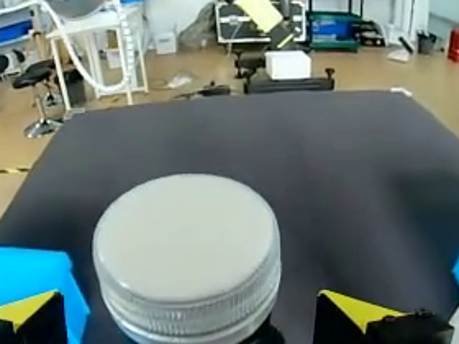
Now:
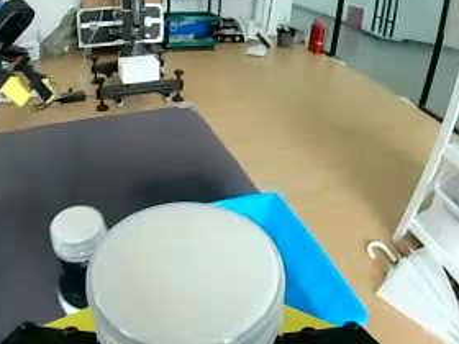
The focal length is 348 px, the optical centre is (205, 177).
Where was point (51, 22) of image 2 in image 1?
[187, 16]
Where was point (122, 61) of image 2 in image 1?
[270, 56]
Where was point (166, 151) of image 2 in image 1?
[401, 139]
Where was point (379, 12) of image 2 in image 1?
out of view
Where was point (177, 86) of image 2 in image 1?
[328, 85]
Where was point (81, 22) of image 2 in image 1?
[220, 16]
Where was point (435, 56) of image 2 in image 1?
out of view
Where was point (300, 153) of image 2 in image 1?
hidden
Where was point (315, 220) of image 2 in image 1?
out of view
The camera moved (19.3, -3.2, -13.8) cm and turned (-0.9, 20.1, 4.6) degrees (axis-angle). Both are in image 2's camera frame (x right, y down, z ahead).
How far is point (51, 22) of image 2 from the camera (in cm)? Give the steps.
Match in image 1: (187, 16)
Lens distortion: too large to triangulate
Estimated depth: about 369.6 cm
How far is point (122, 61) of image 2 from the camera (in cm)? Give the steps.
Match in image 1: (270, 56)
Lens distortion: too large to triangulate
Estimated depth: about 250.0 cm
